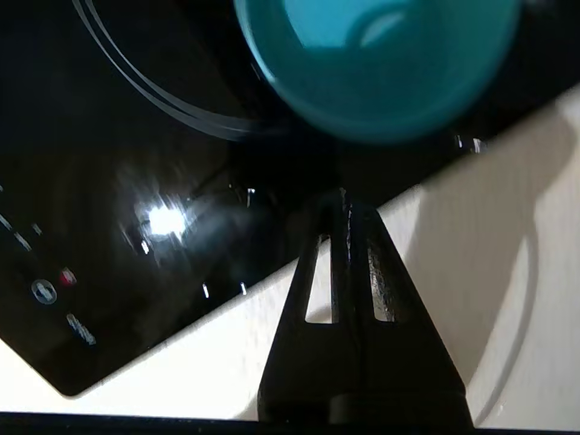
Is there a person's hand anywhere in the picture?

No, none is visible.

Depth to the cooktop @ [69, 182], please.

About 22.0 centimeters.

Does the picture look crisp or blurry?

Somewhat blurry.

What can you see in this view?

A teal bowl-like container, a glossy black cooktop, a pale surface with a shadow on it, and a black gripper.

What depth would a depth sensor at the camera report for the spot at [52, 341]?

About 24.9 centimeters.

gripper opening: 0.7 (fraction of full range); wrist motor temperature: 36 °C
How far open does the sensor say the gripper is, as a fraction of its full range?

0.7 of full range

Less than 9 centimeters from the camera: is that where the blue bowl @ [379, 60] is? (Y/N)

N.

